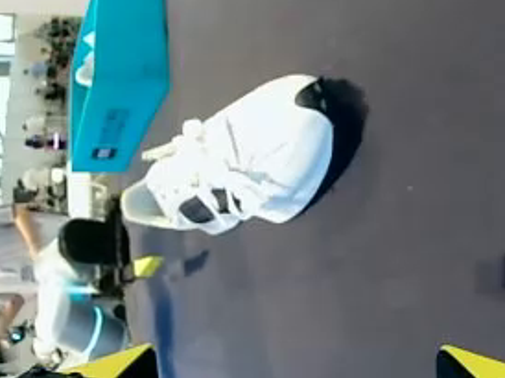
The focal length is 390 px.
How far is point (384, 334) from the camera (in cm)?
28.8
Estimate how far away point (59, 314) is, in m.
0.55
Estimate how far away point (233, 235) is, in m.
0.46
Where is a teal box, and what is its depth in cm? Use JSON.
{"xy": [111, 113], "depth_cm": 63.0}
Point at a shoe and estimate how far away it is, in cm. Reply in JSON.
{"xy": [238, 165], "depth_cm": 31.2}
